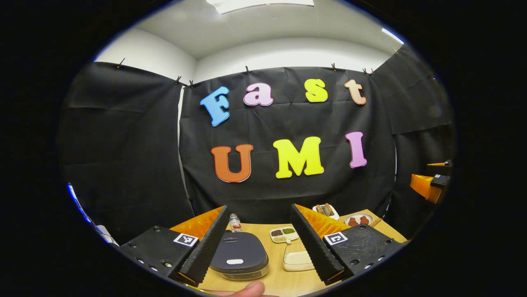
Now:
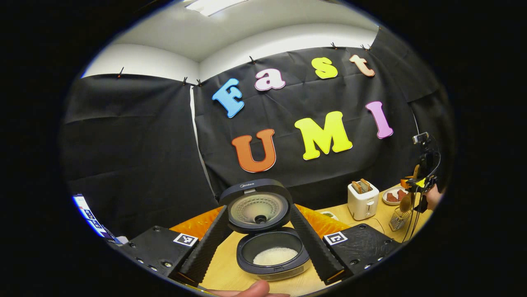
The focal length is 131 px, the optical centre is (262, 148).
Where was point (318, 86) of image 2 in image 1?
[304, 108]
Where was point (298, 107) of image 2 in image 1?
[280, 127]
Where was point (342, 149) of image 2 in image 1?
[313, 173]
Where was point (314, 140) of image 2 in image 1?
[289, 161]
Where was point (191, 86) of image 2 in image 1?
[182, 85]
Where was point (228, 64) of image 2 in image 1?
[224, 69]
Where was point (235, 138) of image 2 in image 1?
[215, 147]
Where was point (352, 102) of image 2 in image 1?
[334, 129]
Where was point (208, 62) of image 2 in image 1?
[206, 62]
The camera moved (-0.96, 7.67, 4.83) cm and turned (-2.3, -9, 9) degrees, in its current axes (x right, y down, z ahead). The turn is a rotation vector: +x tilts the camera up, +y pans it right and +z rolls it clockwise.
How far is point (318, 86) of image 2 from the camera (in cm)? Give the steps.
In image 1: (304, 108)
Lens distortion: too large to triangulate
Depth ≈ 73.5 cm
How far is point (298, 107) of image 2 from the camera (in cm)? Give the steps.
In image 1: (280, 127)
Lens distortion: too large to triangulate
Depth ≈ 79.2 cm
